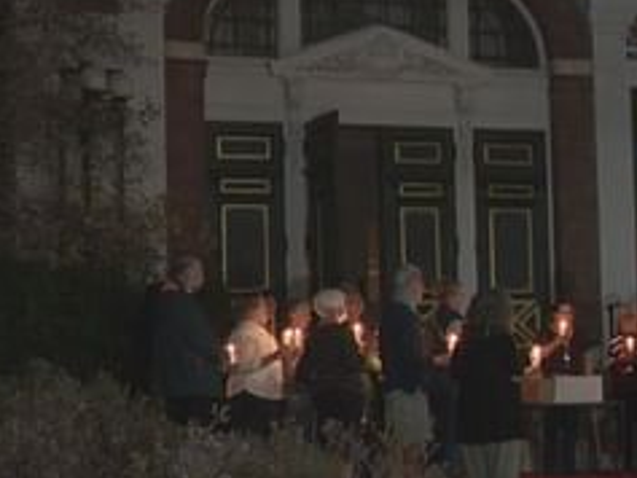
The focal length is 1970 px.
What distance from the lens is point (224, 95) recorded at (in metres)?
19.7

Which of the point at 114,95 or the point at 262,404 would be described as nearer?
the point at 262,404

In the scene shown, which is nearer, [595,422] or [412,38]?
[595,422]

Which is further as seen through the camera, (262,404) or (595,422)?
(595,422)

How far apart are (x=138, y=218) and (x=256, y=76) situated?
4327 mm

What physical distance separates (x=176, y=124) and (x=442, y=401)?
261 inches

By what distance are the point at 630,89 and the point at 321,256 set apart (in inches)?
171

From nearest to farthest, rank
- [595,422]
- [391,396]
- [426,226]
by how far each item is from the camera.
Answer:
1. [391,396]
2. [595,422]
3. [426,226]

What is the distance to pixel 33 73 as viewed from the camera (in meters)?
15.9

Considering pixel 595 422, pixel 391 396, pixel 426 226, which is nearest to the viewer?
pixel 391 396

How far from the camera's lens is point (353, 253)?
19.0 metres

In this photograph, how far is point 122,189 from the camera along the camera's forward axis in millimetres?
17047

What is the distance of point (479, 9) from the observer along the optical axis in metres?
21.1

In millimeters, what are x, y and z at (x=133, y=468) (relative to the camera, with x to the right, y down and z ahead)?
(-856, 1060, 9063)

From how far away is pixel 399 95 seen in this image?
20.2m

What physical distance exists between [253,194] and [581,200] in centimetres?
359

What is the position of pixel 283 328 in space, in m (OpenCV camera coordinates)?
(-0.28, 0.73, 15.99)

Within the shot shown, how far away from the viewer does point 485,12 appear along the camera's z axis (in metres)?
21.1

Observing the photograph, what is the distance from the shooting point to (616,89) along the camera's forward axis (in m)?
21.1

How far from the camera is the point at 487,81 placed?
2063 cm

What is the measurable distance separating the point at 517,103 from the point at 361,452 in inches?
495

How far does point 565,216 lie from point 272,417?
28.8ft

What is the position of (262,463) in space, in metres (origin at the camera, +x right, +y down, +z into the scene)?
(-0.24, 0.97, 8.48)
